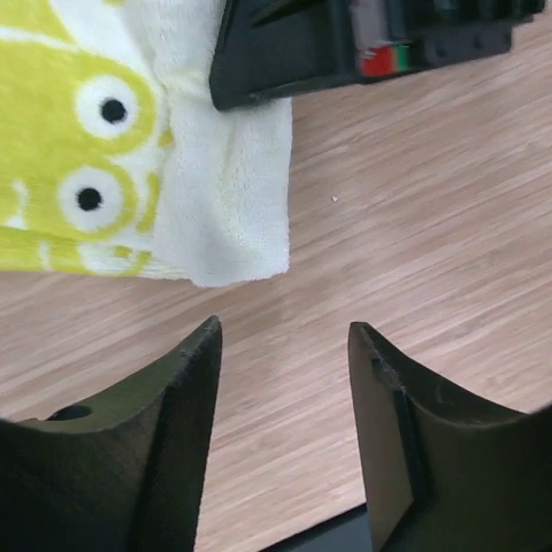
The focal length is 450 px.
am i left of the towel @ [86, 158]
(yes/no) No
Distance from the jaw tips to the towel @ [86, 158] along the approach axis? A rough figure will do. Close to 0.07 m.
